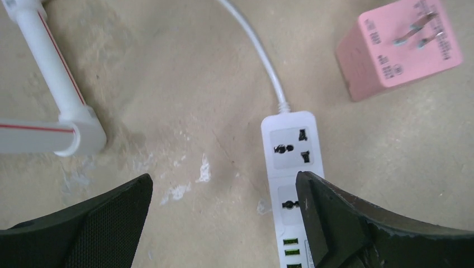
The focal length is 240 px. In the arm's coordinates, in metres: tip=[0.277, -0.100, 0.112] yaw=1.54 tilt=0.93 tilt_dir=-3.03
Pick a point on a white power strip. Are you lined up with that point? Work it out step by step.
White power strip: pixel (292, 149)
Spot straight below the gripper: (249, 167)
Offset right in the image ≈ 0.042 m
Offset up in the image ≈ 0.017 m
Image right, in the arm's axes = (cos(yaw), sin(yaw)) = (cos(1.54), sin(1.54)) = (0.031, 1.000)
Image up, in the arm's axes = (-sin(yaw), cos(yaw)) = (-1.000, 0.031)
Move = offset right · image right + offset up · image up = 0.042 · (0.031, 1.000) + 0.017 · (-1.000, 0.031) = (-0.016, 0.043) m
New position = tip + move = (0.277, -0.100) + (-0.016, 0.043) = (0.261, -0.057) m
Length of the move = √((-0.016)² + 0.043²) = 0.046 m
Lined up (within 0.02 m)? 0.046 ≥ 0.02, so no
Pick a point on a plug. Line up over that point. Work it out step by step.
Plug: pixel (399, 47)
Spot straight below the gripper: (249, 167)
Offset right in the image ≈ 0.118 m
Offset up in the image ≈ 0.092 m
Image right, in the arm's axes = (cos(yaw), sin(yaw)) = (cos(1.54), sin(1.54)) = (0.031, 1.000)
Image up, in the arm's axes = (-sin(yaw), cos(yaw)) = (-1.000, 0.031)
Move = offset right · image right + offset up · image up = 0.118 · (0.031, 1.000) + 0.092 · (-1.000, 0.031) = (-0.088, 0.121) m
New position = tip + move = (0.277, -0.100) + (-0.088, 0.121) = (0.189, 0.021) m
Length of the move = √((-0.088)² + 0.121²) = 0.150 m
Lined up to begin with (within 0.02 m)? 0.150 ≥ 0.02, so no
